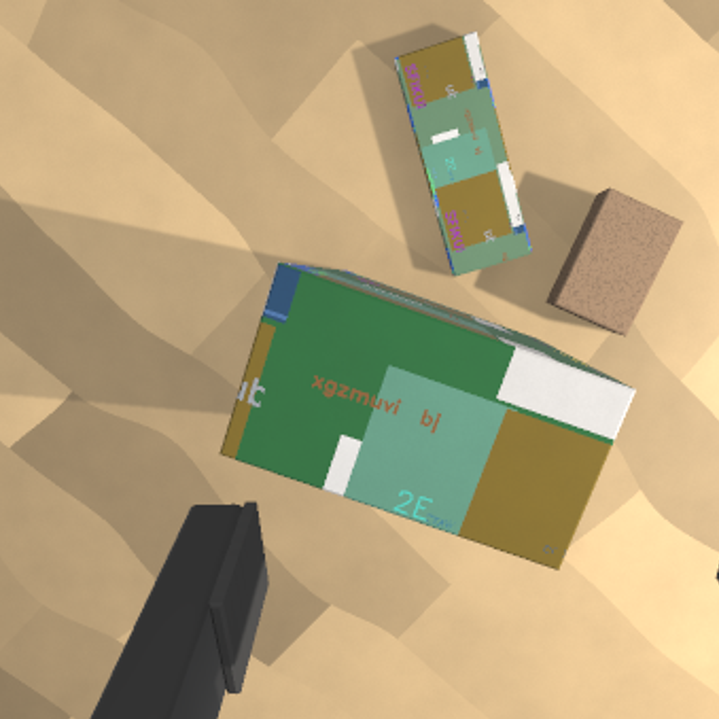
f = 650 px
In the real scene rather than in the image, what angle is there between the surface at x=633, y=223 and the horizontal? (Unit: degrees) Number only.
0
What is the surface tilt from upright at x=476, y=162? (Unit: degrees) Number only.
90
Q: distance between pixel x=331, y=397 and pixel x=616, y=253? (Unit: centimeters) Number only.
18.7
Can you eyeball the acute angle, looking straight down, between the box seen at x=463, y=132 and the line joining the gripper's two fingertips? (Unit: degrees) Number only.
74
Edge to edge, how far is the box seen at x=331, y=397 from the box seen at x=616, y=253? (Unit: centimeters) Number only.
1.9
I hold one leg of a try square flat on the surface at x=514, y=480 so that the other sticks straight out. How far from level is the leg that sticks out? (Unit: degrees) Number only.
90
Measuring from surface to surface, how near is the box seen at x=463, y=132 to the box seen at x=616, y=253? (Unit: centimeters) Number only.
1.8
